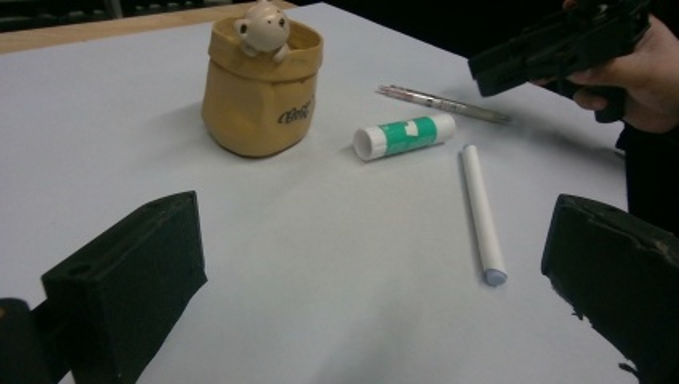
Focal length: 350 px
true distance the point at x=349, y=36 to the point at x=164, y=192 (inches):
15.5
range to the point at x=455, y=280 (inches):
8.1
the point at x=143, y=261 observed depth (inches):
2.6
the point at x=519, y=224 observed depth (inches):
10.1
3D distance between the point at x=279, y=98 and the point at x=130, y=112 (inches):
5.0
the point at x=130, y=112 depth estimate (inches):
10.5
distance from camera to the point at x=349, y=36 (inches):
20.0
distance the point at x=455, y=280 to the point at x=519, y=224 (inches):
3.4
